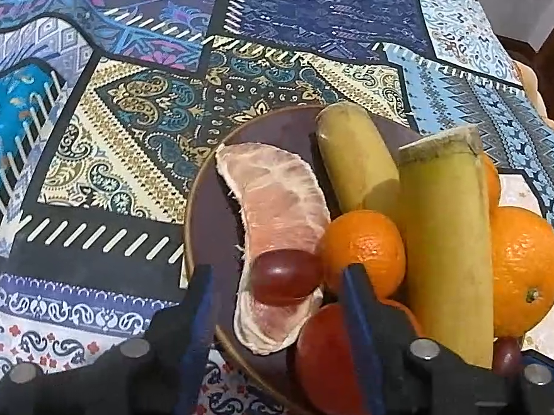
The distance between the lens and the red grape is 138 millimeters.
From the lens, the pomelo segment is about 168 millimeters away.
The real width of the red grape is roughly 27 millimeters.
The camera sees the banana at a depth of 192 millimeters.
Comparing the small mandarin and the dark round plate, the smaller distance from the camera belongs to the small mandarin.
